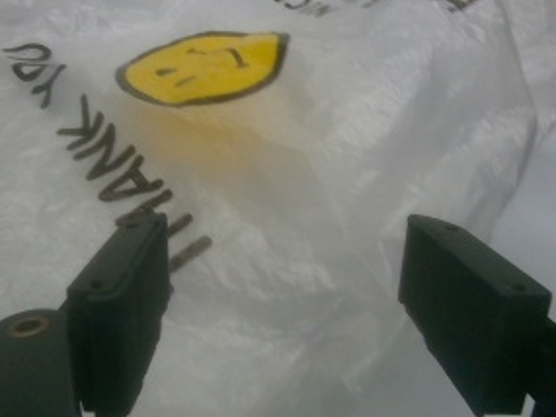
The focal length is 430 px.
As far as I can tell, the surface at 63,347 is 5.9 centimeters from the camera.
The distance from the camera to the surface at 2,209 comes out to 19.4 centimeters.
Between the surface at 55,291 and the surface at 61,168, the one more in the foreground is the surface at 55,291.
The real-world distance between the surface at 63,347 and the surface at 106,6 is approximately 30.9 centimeters.
Taking depth into account, the surface at 2,209 and the surface at 55,291 are 5.7 centimeters apart.
The camera is separated from the surface at 86,338 by 6.6 centimeters.
Taking depth into account, the surface at 61,168 and the surface at 86,338 are 16.8 centimeters apart.
